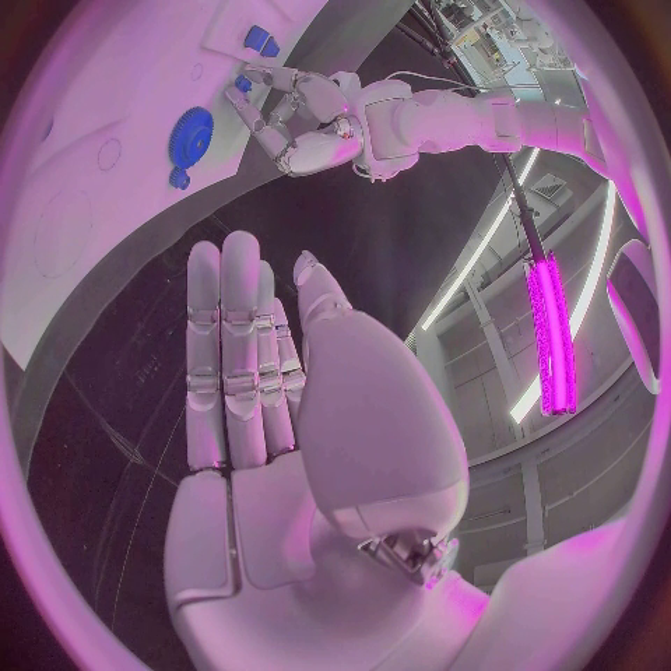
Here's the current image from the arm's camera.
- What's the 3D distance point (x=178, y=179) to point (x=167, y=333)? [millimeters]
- 597 millimeters
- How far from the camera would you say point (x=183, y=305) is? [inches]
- 24.4 inches
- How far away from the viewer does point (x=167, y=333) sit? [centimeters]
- 54.6 centimeters
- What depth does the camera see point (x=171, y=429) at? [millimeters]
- 495 millimeters
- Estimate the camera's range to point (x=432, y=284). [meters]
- 1.027 meters
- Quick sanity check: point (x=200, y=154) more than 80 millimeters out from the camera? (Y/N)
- Y
